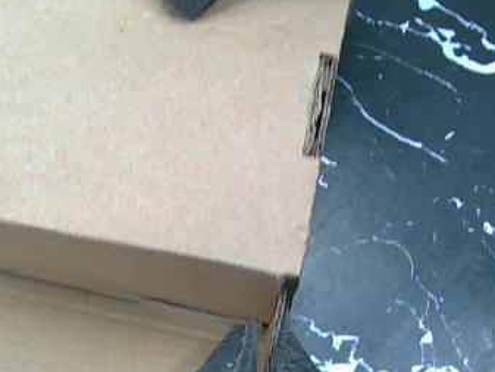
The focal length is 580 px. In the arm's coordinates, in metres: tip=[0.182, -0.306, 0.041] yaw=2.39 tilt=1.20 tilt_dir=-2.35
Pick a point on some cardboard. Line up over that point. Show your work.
Cardboard: at (21, 119)
Going straight down, the gripper lands at: (257, 362)
Error right in the picture ≈ -0.060 m
Error up in the picture ≈ 0.048 m
Picture right, in the arm's axes = (cos(yaw), sin(yaw)) = (cos(2.39), sin(2.39)) = (-0.731, 0.683)
Picture up, in the arm's axes = (-sin(yaw), cos(yaw)) = (-0.683, -0.731)
Move = error right * picture right + error up * picture up = -0.060 * (-0.731, 0.683) + 0.048 * (-0.683, -0.731) = (0.011, -0.076) m
New position = tip + move = (0.182, -0.306) + (0.011, -0.076) = (0.193, -0.382) m
Length of the move = sqrt(0.011^2 + (-0.076)^2) = 0.077 m
Lined up before the move (within 0.02 m)? 0.077 >= 0.02, so no
